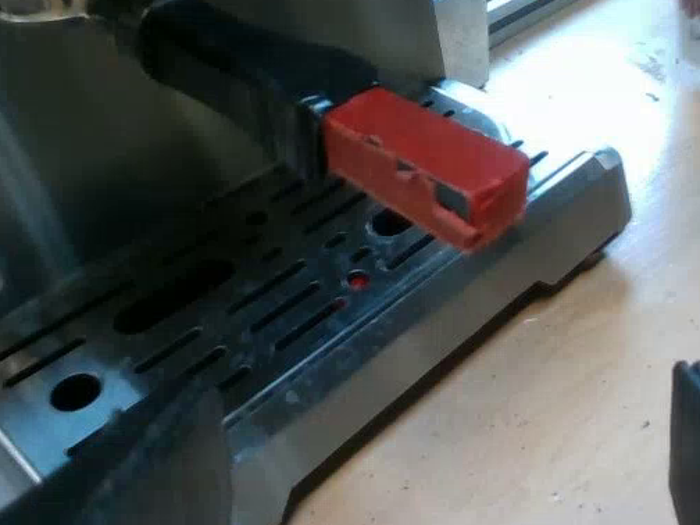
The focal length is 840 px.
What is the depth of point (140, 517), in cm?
9.1
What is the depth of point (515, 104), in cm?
56.9
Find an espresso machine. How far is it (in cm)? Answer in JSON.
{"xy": [54, 156], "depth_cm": 32.9}
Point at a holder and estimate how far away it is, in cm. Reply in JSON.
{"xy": [235, 65], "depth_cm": 20.6}
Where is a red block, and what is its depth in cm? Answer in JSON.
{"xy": [422, 163], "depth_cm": 17.6}
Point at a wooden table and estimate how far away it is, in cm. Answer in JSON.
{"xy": [693, 295], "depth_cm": 41.8}
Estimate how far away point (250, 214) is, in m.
0.39
